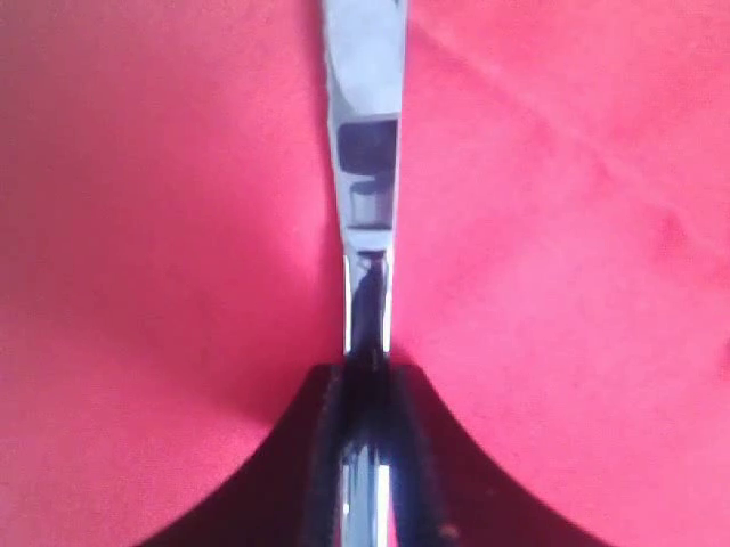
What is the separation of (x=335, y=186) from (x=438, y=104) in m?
0.03

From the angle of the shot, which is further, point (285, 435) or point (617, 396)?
point (617, 396)

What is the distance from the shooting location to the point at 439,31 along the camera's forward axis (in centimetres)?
10.7

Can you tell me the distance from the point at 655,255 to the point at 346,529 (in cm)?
8.4

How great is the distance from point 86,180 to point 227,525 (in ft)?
0.26

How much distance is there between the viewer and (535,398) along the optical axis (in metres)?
0.12

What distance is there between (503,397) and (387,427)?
1.00 inches

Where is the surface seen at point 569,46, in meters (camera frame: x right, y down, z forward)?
(0.039, -0.038, 0.106)

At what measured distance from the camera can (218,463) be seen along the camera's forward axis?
0.410 ft

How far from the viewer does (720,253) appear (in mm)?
111

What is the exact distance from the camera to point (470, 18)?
4.17 inches

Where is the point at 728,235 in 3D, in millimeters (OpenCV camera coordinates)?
(71, -3, 110)

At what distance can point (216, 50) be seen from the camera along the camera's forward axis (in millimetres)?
109

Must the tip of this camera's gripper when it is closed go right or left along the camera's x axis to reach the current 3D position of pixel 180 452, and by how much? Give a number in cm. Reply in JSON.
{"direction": "left", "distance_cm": 4.2}

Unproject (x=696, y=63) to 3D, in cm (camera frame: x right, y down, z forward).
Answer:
(6.2, -3.5, 10.5)

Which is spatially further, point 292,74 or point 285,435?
point 292,74

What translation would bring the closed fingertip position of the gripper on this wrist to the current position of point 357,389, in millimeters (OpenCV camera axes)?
(-3, -5, -5)

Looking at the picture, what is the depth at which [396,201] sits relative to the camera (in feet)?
0.36

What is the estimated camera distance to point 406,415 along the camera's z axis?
0.309 feet

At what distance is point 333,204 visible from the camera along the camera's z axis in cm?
11.3

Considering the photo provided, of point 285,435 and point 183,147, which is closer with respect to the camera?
point 285,435

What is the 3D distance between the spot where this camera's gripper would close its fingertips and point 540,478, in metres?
0.04

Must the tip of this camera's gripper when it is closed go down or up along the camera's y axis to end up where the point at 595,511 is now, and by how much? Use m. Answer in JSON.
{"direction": "down", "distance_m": 0.022}

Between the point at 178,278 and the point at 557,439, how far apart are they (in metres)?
0.09
